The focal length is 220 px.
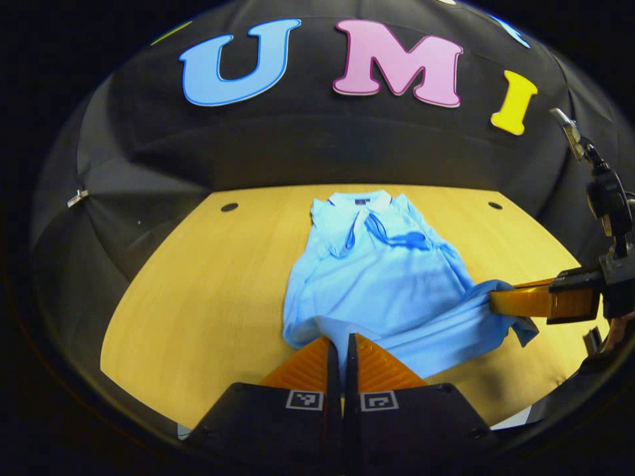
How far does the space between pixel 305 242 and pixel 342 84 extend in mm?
430

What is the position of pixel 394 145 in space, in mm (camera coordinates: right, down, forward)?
(208, -298, 515)

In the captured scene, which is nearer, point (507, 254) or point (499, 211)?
point (507, 254)

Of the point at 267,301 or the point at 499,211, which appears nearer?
the point at 267,301

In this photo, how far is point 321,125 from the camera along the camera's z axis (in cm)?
47.7

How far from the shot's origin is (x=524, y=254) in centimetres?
30.8

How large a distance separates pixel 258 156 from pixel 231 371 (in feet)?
1.924

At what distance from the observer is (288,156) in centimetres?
56.6

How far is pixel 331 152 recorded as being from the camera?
21.77 inches

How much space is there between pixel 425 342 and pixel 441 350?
2.3 cm

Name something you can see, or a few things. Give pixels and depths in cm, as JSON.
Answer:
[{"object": "light-blue shirt", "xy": [379, 284], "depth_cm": 30.6}]

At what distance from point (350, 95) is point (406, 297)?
20.15 inches

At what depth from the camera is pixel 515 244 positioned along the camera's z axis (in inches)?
13.35

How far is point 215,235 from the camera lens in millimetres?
457

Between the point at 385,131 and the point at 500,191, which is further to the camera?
the point at 500,191

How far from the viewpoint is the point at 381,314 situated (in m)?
0.262

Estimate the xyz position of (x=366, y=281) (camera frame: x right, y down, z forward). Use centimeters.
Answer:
(7.4, 7.6, 31.2)

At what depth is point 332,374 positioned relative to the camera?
3.26 inches
